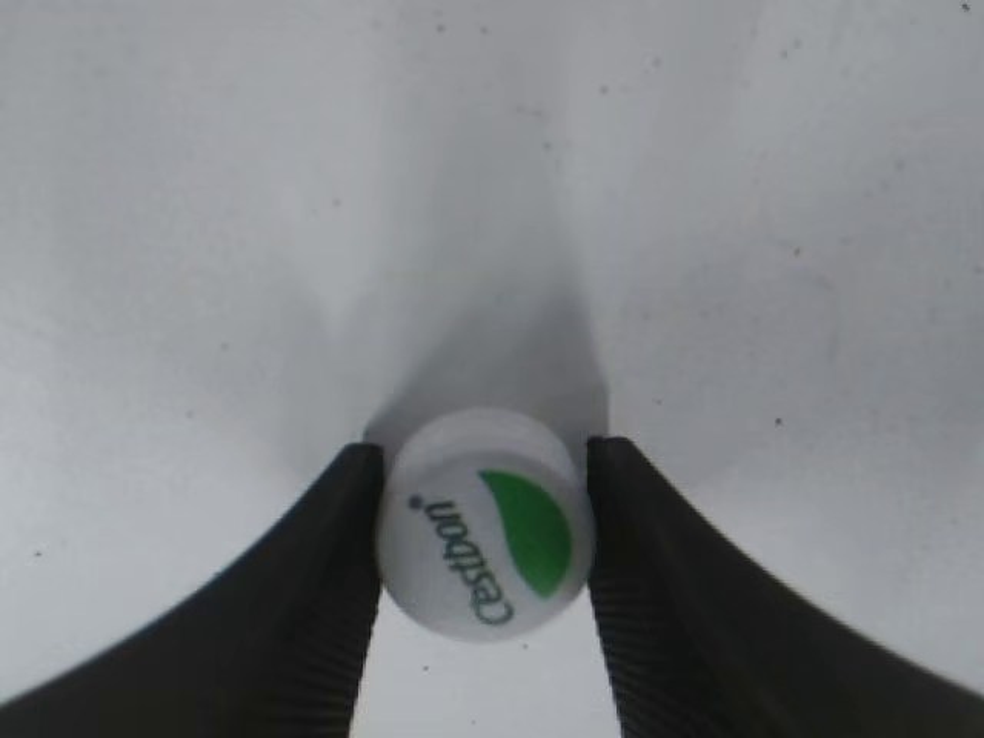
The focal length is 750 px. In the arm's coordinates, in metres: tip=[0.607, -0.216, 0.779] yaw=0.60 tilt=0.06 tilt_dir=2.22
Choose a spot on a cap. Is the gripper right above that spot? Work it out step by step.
Cap: pixel (485, 521)
Spot straight below the gripper: (488, 499)
Gap right in the picture ≈ 0.000 m
Gap up in the picture ≈ 0.006 m, ignoring height (the point only appears below the landing spot because of the viewpoint)
Picture right, in the arm's axes = (cos(yaw), sin(yaw)) = (cos(0.60), sin(0.60)) = (0.825, 0.565)
Picture up, in the arm's axes = (-sin(yaw), cos(yaw)) = (-0.565, 0.825)
Move = gap right * picture right + gap up * picture up = 0.000 * (0.825, 0.565) + 0.006 * (-0.565, 0.825) = (-0.003, 0.005) m
New position = tip + move = (0.607, -0.216) + (-0.003, 0.005) = (0.604, -0.211) m
Length of the move = sqrt((-0.003)^2 + 0.005^2) = 0.006 m
Lined up (within 0.02 m)? 0.006 < 0.02, so yes
